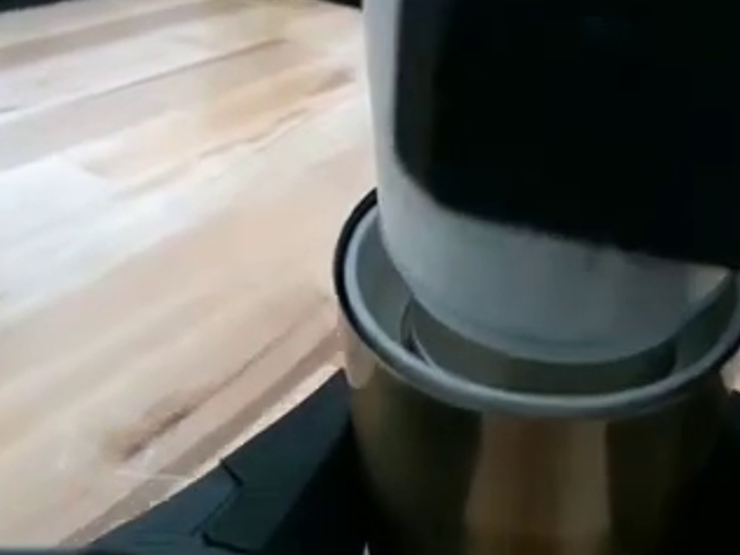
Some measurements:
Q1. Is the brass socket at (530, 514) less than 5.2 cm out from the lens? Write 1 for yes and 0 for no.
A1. 0

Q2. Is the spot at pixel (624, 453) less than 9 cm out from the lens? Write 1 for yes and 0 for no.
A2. 1

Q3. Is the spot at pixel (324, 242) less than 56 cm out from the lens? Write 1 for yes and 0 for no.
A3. 1

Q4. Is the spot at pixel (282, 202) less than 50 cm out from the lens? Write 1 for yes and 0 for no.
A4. 1

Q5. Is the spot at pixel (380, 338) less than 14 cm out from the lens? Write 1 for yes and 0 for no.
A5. 1

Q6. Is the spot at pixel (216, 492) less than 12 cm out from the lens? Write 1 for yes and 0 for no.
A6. 1

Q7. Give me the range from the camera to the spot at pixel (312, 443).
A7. 7.9 cm

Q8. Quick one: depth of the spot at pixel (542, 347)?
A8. 6.1 cm

